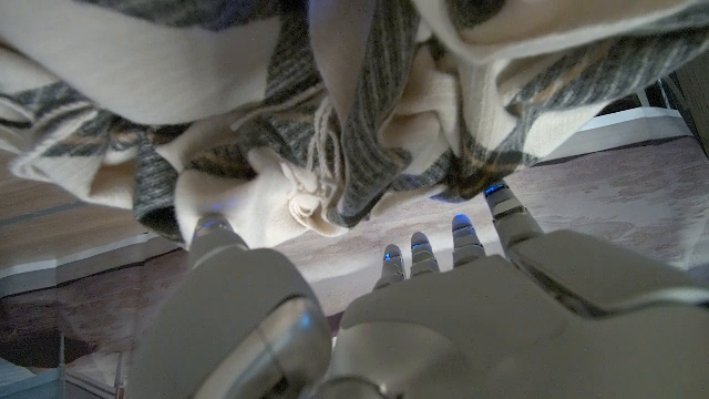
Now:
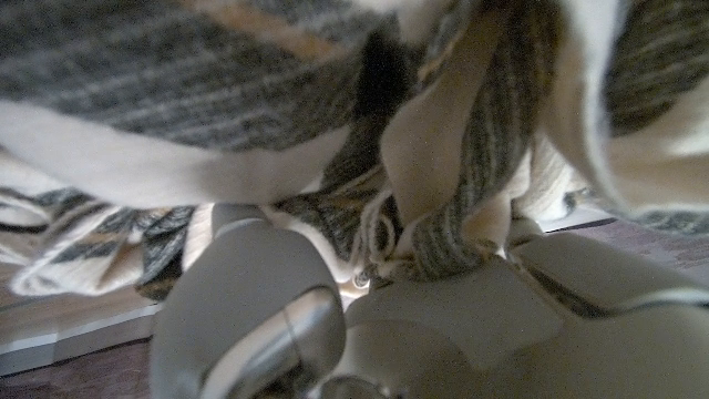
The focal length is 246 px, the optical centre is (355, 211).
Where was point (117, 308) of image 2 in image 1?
[110, 234]
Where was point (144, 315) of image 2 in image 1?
[137, 242]
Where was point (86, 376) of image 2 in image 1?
[91, 294]
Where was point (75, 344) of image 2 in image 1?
[75, 268]
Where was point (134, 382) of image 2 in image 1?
[136, 298]
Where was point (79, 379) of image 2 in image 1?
[84, 297]
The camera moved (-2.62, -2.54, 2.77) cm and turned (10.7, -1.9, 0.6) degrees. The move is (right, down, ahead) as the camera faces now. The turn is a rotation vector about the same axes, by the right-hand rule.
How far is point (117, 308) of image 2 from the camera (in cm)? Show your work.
Same point in image 1: (110, 234)
Lens distortion: small, but non-square pixels can throw off triangulation
Depth by eye ~ 42.0 cm
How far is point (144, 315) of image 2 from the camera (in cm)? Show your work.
Same point in image 1: (137, 242)
Lens distortion: small, but non-square pixels can throw off triangulation
Depth by eye ~ 46.1 cm
